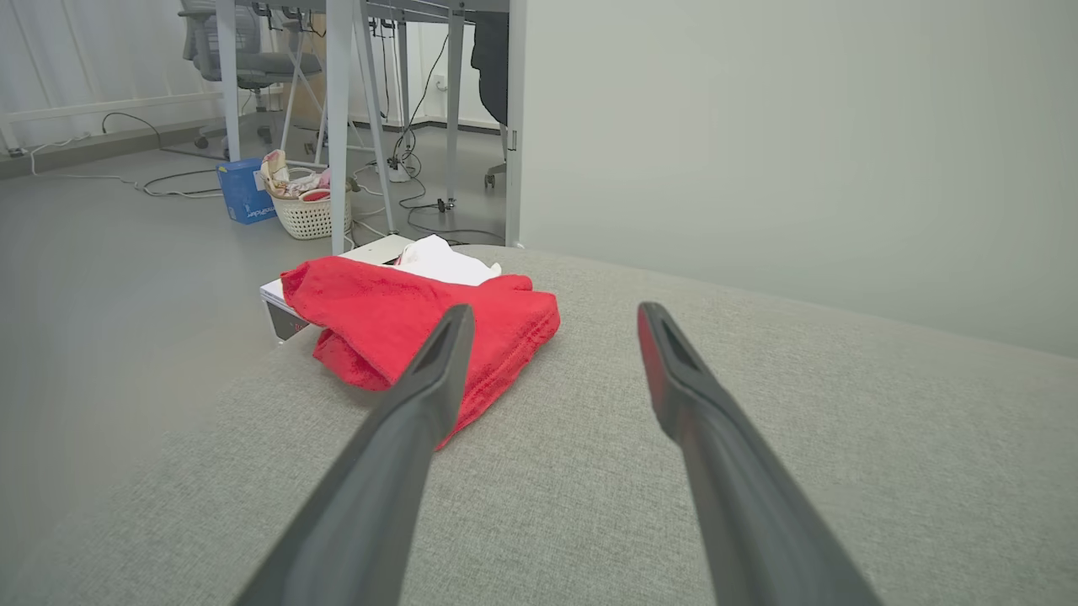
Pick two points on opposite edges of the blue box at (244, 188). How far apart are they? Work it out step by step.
True size: about 21.0 cm
Edge pixels: (237, 161), (254, 221)
Apparent size = sqrt((254 - 237)^2 + (221 - 161)^2) = 62 px
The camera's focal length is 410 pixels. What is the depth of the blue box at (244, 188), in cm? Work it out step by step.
Distance = focal length * true size / apparent size = 410 * 21.0 / 62 = 138.9 cm
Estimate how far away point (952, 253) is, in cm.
54.9
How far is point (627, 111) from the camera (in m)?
0.63
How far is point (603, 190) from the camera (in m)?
0.70
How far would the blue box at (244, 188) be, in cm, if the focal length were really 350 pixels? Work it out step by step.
Distance = focal length * true size / apparent size = 350 * 21.0 / 62 = 118.5 cm
